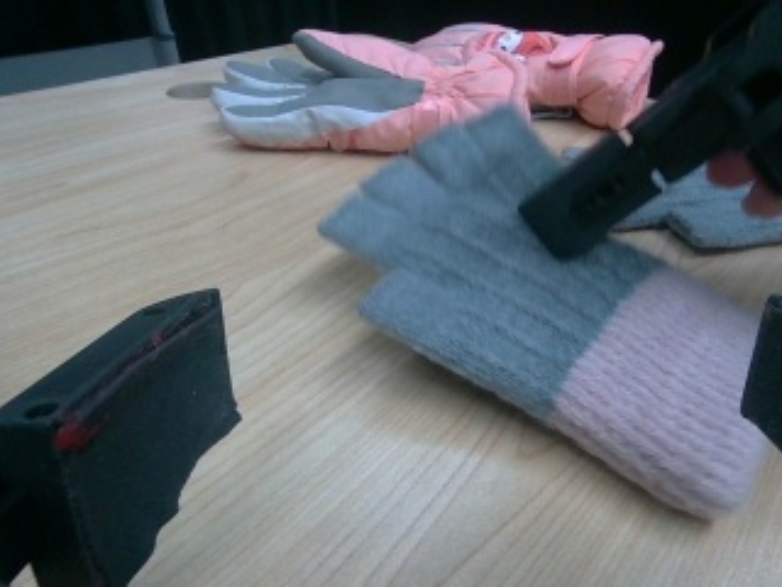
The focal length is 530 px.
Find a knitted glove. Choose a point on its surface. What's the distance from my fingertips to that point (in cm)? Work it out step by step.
Where the fingertips would meet: at (482, 329), depth ≈ 11.4 cm
Knitted glove: at (597, 338), depth ≈ 16.6 cm
Forward = object depth - fingertip depth = 16.6 - 11.4 = 5.2 cm
Right of the fingertips ≈ 4.0 cm
Down from the fingertips ≈ 0.6 cm
Total distance = √(forward² + right² + down²) = √(5.2² + 4.0² + 0.6²) = 6.6 cm
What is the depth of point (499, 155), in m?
0.201
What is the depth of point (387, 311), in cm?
16.9
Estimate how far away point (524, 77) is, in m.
0.317
